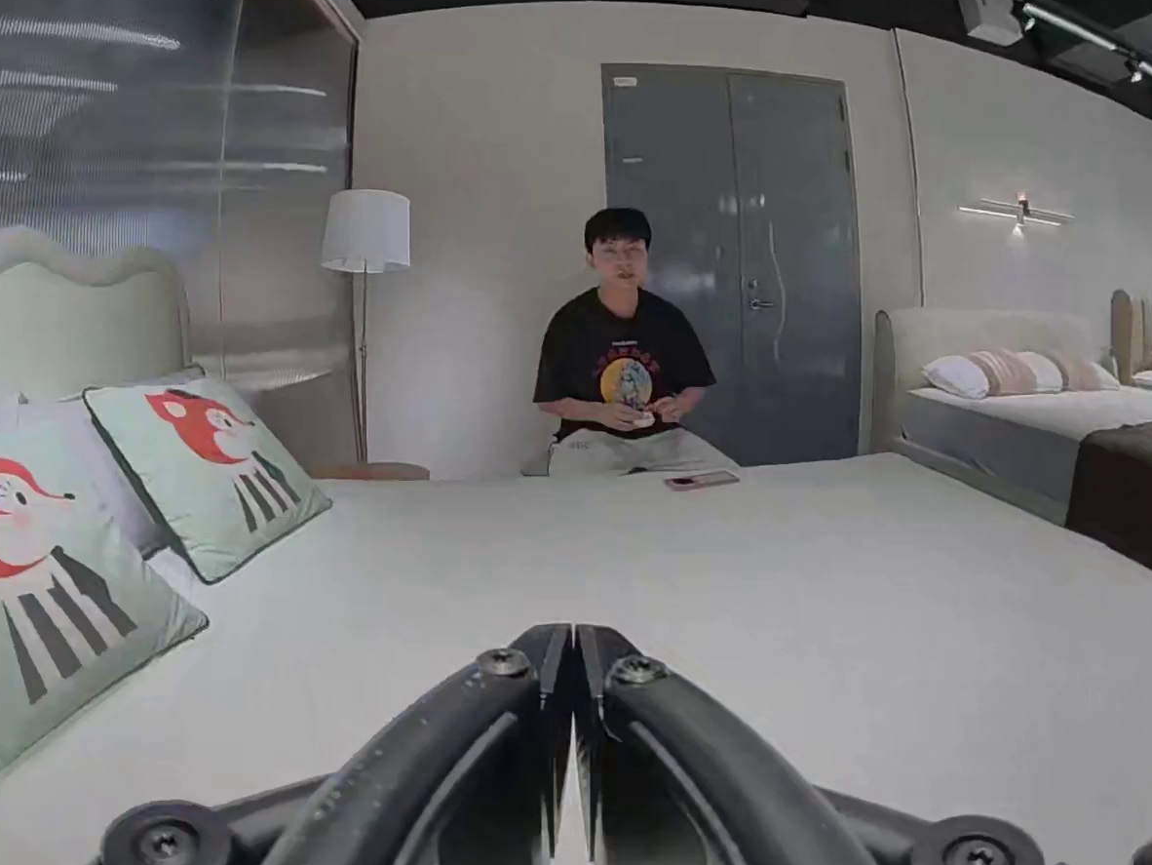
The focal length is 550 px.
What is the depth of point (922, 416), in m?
2.542
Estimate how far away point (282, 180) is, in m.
1.977
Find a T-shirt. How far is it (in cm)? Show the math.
Pixel: (595, 354)
Endpoints: (543, 343), (703, 352)
Apparent size = √((703 − 543)² + (352 − 343)²) = 160 px
True size ≈ 50.5 cm
Depth = focal length × true size ÷ apparent size = 550 × 50.5 ÷ 160 = 173.6 cm
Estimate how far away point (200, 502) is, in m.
0.768
